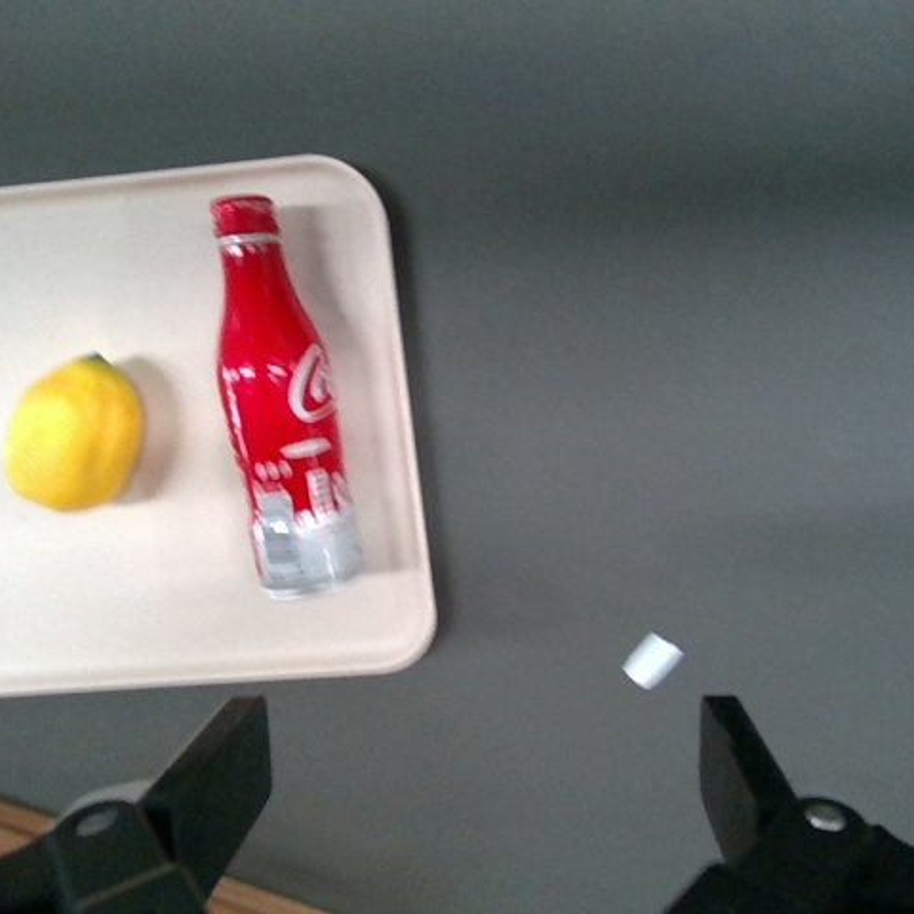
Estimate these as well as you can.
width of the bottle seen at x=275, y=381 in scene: 4.8 centimeters
